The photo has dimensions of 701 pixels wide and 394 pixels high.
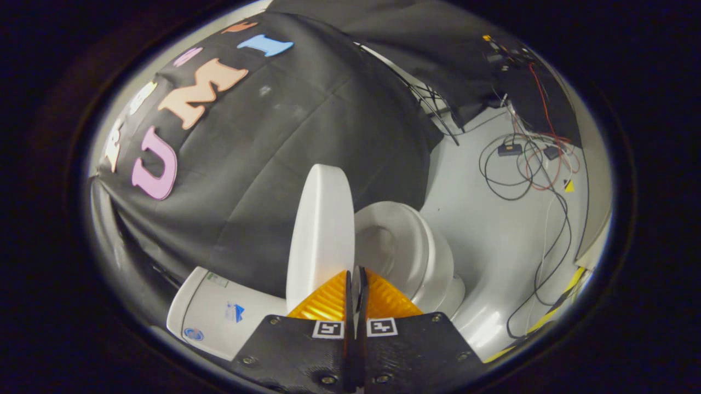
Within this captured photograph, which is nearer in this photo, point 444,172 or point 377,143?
point 377,143

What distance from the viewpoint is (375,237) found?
329 mm

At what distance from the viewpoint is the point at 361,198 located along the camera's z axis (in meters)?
0.731

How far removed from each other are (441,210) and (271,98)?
87.3 cm

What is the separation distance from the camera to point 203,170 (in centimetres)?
50.2

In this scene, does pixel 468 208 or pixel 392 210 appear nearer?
pixel 392 210

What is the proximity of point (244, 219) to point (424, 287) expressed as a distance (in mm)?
660

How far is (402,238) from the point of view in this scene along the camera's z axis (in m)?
0.260

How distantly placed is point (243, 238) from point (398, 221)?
639 millimetres

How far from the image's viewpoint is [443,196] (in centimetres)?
74.6

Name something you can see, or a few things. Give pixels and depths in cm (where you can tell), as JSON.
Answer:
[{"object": "cistern", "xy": [218, 315]}, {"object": "open bowl", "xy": [402, 246], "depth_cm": 25.4}, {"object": "toilet lid", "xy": [320, 230], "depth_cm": 14.3}]

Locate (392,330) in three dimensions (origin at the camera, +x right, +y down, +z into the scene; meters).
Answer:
(0.017, 0.066, 0.061)

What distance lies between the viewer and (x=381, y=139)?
697mm

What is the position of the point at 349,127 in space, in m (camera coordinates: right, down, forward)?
(-0.020, -0.338, 0.634)

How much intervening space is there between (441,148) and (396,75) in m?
0.578

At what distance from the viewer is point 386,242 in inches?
12.09

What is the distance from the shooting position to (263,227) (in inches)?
25.05

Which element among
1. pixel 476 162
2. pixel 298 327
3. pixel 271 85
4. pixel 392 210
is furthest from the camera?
pixel 476 162
